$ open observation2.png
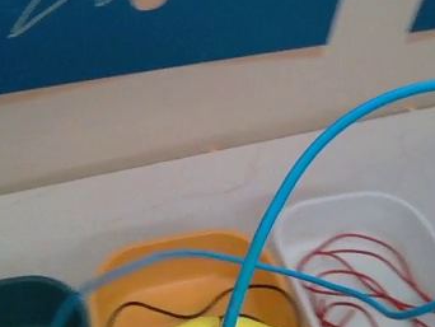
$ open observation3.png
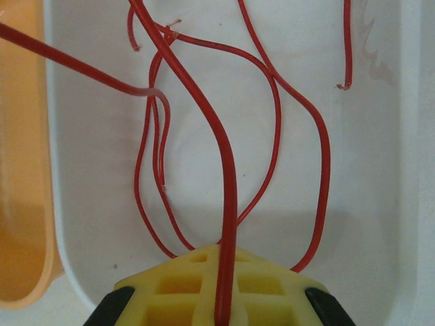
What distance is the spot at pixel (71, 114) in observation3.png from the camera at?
The image puts the spot at pixel (71, 114) in observation3.png at a depth of 0.148 m.

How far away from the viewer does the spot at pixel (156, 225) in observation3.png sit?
The spot at pixel (156, 225) in observation3.png has a depth from the camera of 0.192 m.

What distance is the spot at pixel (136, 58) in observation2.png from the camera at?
The spot at pixel (136, 58) in observation2.png is at a depth of 0.505 m.

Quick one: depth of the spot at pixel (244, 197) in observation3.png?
Looking through the camera, the spot at pixel (244, 197) in observation3.png is about 0.170 m away.

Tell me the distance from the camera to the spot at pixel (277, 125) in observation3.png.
The spot at pixel (277, 125) in observation3.png sits 0.159 m from the camera.

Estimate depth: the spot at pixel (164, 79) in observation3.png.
Seen from the camera, the spot at pixel (164, 79) in observation3.png lies at a depth of 0.185 m.

